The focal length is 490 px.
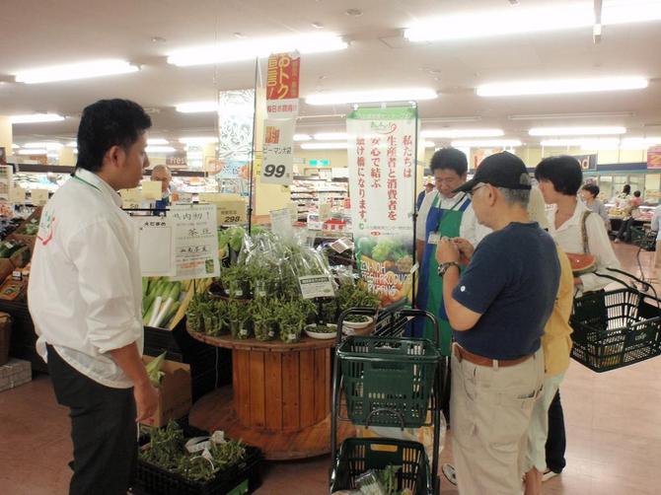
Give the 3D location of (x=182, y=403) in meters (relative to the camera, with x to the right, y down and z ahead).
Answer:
(-1.02, 1.07, 3.39)

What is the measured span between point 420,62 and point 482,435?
6.94m

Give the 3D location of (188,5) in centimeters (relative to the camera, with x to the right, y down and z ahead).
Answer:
(-158, -270, 550)

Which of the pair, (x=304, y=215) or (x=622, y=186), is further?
(x=622, y=186)

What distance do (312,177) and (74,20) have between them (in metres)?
10.2

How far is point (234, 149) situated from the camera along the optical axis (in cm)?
762

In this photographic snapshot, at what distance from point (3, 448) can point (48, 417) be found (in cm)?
41

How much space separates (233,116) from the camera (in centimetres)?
791

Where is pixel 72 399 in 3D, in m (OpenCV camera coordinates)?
(-0.98, 0.58, 1.86)

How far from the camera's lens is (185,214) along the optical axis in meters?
3.06

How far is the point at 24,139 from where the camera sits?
20.5m

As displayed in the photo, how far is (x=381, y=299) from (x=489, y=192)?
1.79m

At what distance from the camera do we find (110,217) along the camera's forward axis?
1.76m

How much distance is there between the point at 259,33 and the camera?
252 inches

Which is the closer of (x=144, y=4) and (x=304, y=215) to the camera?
(x=144, y=4)

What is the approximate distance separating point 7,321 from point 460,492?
12.9 feet

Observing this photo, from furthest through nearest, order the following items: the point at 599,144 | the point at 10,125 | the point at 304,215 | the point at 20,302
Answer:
1. the point at 599,144
2. the point at 10,125
3. the point at 304,215
4. the point at 20,302

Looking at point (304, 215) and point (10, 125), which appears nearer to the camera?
point (304, 215)

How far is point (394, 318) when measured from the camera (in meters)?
2.49

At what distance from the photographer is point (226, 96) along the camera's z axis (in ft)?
26.3

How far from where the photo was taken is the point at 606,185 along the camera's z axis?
915 inches

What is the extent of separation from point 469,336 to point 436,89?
8636mm

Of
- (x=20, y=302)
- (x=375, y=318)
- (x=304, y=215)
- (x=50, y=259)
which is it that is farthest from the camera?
(x=304, y=215)
